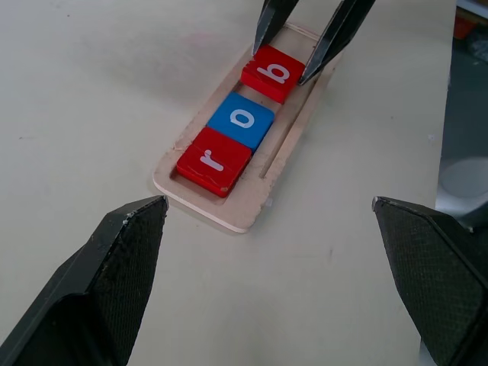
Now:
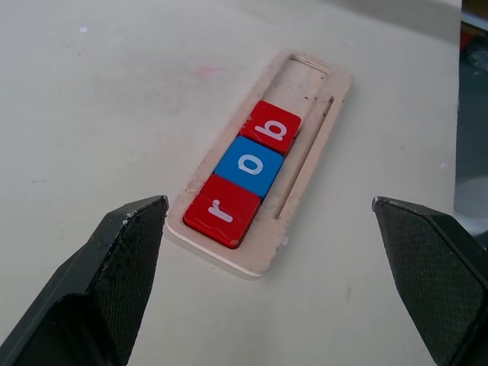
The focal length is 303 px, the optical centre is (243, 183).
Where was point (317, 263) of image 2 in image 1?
[301, 222]
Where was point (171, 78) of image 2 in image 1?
[162, 40]
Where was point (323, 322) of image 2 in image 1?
[305, 276]
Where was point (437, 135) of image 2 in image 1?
[426, 106]
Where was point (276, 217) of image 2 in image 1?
[262, 177]
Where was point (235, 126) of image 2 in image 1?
[226, 89]
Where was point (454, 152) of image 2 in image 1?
[442, 123]
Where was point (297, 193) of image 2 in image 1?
[284, 154]
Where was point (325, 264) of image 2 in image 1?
[309, 223]
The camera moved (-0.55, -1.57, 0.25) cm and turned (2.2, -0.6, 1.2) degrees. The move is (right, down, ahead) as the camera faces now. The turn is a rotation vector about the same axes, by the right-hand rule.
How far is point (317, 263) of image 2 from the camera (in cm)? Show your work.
Same point in image 1: (301, 222)
Lens distortion: small
Without the rotation = (301, 222) rotated by (-2.2, 0.6, -1.2) degrees = (306, 233)
Parallax in y = 233 - 263 = -30 px
Pixels from centre = 233 - 183 = 50 px
Depth = (focal length * move down - pixels from centre * move ahead) / parallax = (303 * (-1.57) - 50 * 0.25) / (-30) = (-475.71 - 12.5) / (-30) = -488.21 / (-30) = 16.3 cm
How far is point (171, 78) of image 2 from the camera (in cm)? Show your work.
Same point in image 1: (162, 40)
Lens distortion: small
Without the rotation = (162, 40) rotated by (-2.2, 0.6, -1.2) degrees = (164, 56)
Parallax in y = 56 - 78 = -22 px
Pixels from centre = 56 - 183 = -127 px
Depth = (focal length * move down - pixels from centre * move ahead) / parallax = (303 * (-1.57) - (-127) * 0.25) / (-22) = (-475.71 - (-31.75)) / (-22) = -443.96 / (-22) = 20.2 cm
